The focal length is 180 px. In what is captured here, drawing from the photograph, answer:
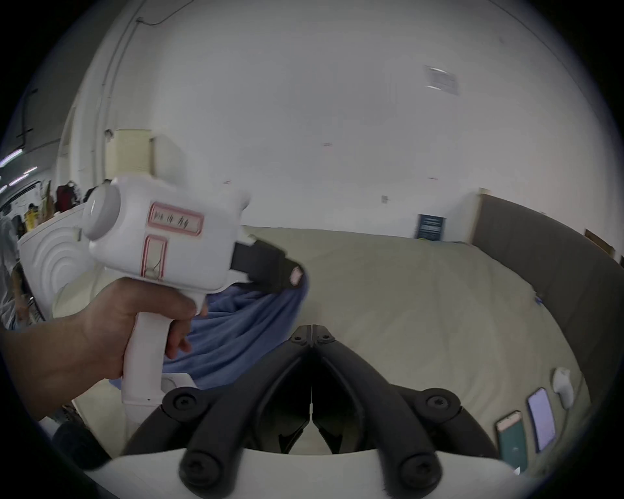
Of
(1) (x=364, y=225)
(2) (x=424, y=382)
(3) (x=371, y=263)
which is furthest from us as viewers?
(1) (x=364, y=225)

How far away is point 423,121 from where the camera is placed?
2.322ft

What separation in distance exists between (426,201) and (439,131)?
41.7cm

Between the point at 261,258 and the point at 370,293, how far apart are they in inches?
14.49

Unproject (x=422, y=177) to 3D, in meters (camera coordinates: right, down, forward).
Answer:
(0.605, -0.394, 0.844)

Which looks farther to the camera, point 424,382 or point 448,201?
point 448,201

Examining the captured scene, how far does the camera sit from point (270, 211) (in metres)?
1.105

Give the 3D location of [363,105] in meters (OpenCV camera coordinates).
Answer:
(0.268, -0.762, 0.751)

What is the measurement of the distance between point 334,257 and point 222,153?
0.997m

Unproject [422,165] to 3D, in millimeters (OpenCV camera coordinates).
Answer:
(601, -457, 817)

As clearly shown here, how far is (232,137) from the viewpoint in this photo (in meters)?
0.952

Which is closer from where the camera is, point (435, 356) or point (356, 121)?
point (435, 356)

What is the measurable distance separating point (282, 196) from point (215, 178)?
0.513 metres

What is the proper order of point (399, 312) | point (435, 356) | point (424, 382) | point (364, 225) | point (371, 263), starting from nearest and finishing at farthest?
point (424, 382) → point (435, 356) → point (399, 312) → point (371, 263) → point (364, 225)

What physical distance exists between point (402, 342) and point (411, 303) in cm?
13.5

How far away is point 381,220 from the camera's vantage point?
99.3 centimetres

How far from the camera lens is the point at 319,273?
55.8cm

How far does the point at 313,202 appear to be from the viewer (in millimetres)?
1028

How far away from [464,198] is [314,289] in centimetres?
104.1

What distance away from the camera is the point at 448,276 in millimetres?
519

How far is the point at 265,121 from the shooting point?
88.2cm

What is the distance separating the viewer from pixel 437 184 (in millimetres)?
836
